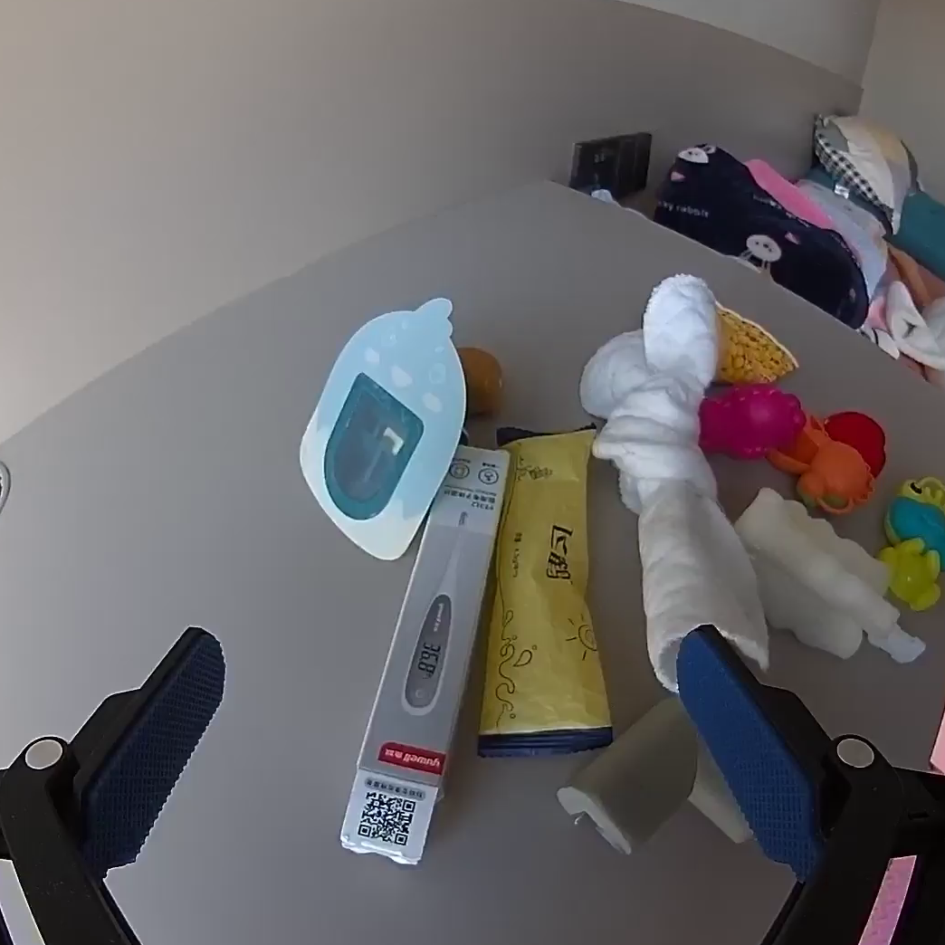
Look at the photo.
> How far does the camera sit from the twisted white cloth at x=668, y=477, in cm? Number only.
21.9
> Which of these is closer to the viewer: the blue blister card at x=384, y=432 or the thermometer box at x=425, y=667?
thermometer box
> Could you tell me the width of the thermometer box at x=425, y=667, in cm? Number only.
2.7
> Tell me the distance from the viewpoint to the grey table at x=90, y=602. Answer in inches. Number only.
8.2
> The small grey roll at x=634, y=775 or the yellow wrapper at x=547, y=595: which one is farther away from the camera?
yellow wrapper
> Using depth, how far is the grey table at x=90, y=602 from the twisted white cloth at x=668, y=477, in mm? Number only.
258
